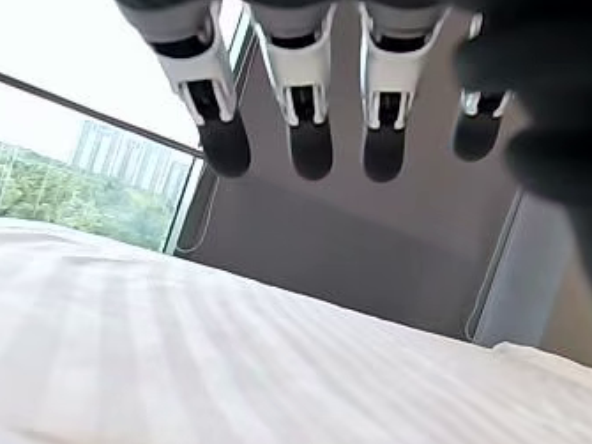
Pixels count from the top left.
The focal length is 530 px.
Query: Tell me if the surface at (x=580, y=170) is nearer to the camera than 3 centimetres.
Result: no
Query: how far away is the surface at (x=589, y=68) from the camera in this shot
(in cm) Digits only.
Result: 5.2
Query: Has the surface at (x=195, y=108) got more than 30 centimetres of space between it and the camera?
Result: no
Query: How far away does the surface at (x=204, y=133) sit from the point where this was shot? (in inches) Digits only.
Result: 6.4
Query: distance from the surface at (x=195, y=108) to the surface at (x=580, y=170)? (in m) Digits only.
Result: 0.113
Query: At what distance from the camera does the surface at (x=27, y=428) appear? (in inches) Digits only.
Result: 8.7
